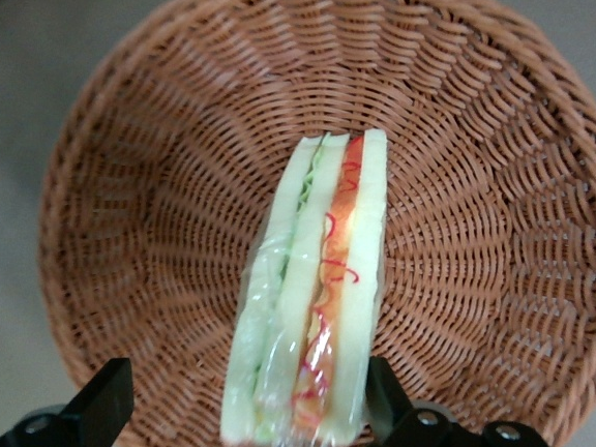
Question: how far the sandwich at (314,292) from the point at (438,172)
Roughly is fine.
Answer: around 11 cm

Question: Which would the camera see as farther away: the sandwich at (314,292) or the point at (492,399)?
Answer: the point at (492,399)

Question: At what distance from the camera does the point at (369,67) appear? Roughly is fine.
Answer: around 22 cm

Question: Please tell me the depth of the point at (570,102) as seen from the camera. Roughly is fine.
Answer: around 18 cm

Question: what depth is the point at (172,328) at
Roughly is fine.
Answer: around 25 cm

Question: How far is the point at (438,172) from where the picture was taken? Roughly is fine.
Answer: around 22 cm

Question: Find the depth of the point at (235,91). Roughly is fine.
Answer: around 23 cm

